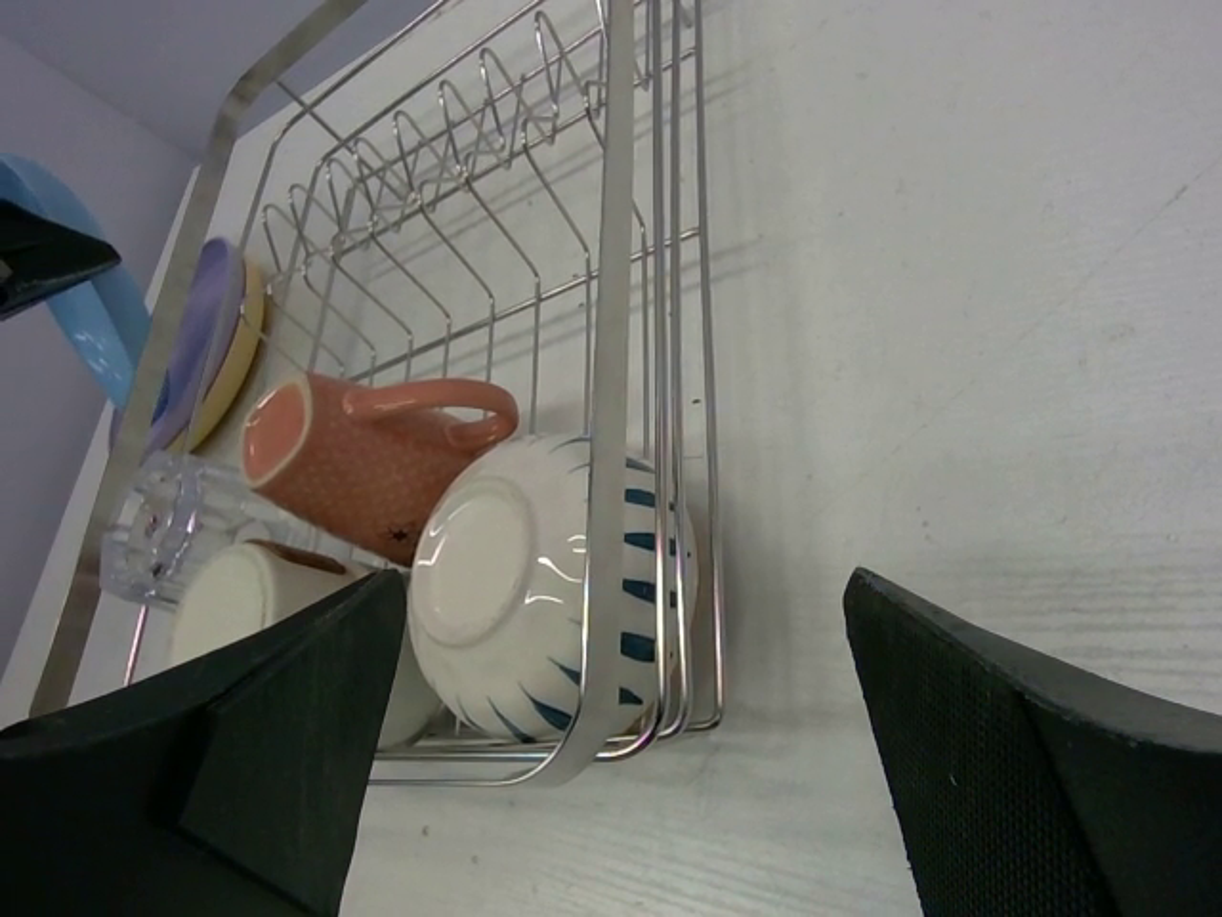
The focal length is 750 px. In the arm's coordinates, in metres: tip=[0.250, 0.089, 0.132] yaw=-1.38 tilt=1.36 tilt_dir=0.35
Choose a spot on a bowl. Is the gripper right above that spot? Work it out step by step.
Bowl: at (516, 593)
Going straight down, the gripper lands at: (850, 657)
Gap right in the image: about -0.071 m
Gap up in the image: about 0.015 m
Image right, in the arm's axes = (cos(yaw), sin(yaw)) = (cos(-1.38), sin(-1.38)) = (0.190, -0.982)
Image up, in the arm's axes = (-sin(yaw), cos(yaw)) = (0.982, 0.190)
Move = gap right * image right + gap up * image up = -0.071 * (0.190, -0.982) + 0.015 * (0.982, 0.190) = (0.001, 0.073) m
Goal = tip + move = (0.250, 0.089) + (0.001, 0.073) = (0.251, 0.162) m
Length of the move = sqrt(0.001^2 + 0.073^2) = 0.073 m
Lined up (within 0.02 m)? 0.073 >= 0.02, so no
